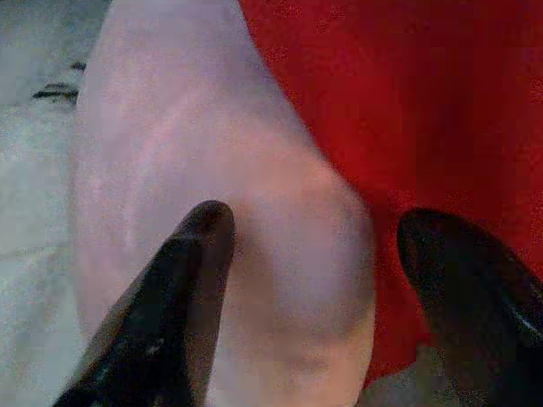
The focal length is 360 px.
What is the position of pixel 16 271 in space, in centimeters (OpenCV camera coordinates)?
(-31.6, 8.5, 44.7)

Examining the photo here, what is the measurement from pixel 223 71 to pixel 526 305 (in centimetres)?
12.1

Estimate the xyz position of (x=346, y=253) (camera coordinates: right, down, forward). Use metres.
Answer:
(0.021, 0.014, 0.103)

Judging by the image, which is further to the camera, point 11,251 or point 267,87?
point 11,251

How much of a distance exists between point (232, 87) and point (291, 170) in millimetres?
44

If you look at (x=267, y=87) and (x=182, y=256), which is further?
(x=267, y=87)

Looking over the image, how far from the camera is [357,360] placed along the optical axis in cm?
11.3

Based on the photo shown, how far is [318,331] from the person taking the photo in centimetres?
10.6

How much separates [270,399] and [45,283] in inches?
16.47

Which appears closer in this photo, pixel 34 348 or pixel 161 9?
pixel 161 9

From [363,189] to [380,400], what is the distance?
0.337 m

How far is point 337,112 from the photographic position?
0.329ft

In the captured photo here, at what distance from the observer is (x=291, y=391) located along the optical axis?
116 mm

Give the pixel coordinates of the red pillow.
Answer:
(416, 97)

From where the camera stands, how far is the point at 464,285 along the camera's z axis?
7.1cm

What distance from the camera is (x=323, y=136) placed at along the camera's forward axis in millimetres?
107

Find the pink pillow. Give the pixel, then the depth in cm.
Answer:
[193, 125], 13.8 cm

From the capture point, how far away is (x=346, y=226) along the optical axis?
104mm

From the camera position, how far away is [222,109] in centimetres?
13.0
